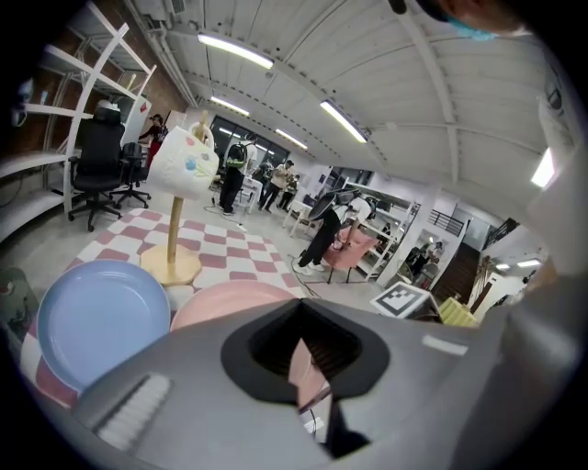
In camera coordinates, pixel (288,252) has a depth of 2.2 metres.
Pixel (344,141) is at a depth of 3.3 metres.
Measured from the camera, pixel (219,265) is 0.4 metres away.
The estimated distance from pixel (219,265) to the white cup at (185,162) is 0.3 metres.
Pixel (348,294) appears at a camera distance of 1.9 metres.
